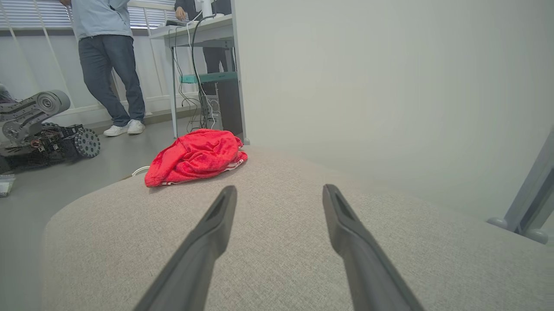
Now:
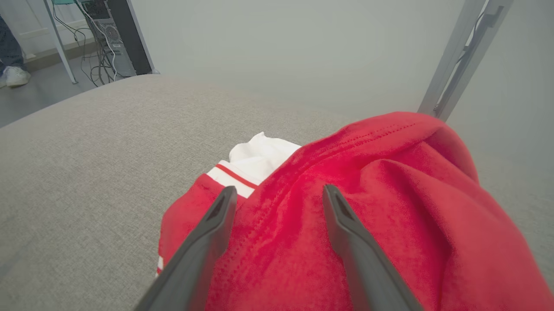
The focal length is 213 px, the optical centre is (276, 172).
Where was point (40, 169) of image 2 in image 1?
[184, 217]
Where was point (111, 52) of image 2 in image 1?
[210, 119]
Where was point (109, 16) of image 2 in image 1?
[215, 93]
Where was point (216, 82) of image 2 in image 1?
[296, 153]
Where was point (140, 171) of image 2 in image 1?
[266, 235]
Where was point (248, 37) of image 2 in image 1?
[334, 122]
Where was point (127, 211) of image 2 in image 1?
[261, 272]
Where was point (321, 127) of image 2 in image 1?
[423, 219]
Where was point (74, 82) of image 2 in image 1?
[176, 137]
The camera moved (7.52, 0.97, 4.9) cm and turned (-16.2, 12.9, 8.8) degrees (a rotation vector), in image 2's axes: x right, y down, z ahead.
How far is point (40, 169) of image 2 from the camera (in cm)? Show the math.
Same point in image 1: (184, 217)
Lens distortion: too large to triangulate
Estimated depth ≈ 23.5 cm
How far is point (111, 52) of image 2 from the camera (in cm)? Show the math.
Same point in image 1: (210, 119)
Lens distortion: too large to triangulate
Estimated depth ≈ 125.4 cm
